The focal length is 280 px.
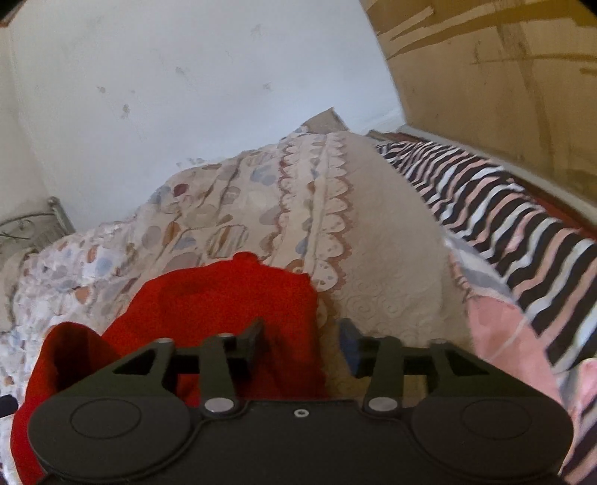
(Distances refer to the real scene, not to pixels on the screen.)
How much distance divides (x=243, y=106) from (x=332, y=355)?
4.448 ft

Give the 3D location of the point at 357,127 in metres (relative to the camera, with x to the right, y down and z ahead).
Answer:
(0.277, -0.649, 1.273)

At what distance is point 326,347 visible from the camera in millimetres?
202

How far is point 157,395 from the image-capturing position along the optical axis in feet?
0.175

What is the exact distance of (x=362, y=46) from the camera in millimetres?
1049

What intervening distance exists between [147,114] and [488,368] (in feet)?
5.462

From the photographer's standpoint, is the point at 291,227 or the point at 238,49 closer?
the point at 291,227

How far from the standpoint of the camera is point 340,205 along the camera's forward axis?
0.398m

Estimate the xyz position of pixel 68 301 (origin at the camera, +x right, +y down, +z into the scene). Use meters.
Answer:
(-0.589, 0.111, 0.511)

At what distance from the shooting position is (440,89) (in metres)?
0.749

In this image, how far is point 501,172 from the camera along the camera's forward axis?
342 millimetres

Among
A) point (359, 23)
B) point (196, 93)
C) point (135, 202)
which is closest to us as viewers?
point (359, 23)

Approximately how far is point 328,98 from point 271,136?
0.346 m

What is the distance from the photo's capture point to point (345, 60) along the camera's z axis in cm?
109.3

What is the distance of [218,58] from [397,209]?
128.7 cm

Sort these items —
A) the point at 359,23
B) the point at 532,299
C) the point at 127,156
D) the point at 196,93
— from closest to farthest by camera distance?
1. the point at 532,299
2. the point at 359,23
3. the point at 196,93
4. the point at 127,156

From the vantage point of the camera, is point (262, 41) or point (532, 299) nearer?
point (532, 299)

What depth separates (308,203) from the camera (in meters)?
0.434

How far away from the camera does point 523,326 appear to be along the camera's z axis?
16.3 cm

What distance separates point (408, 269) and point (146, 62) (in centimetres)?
162.2

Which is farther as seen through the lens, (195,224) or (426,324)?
(195,224)

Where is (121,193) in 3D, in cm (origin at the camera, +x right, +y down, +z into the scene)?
(-111.8, -39.6, 143.3)

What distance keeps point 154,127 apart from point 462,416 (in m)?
1.645
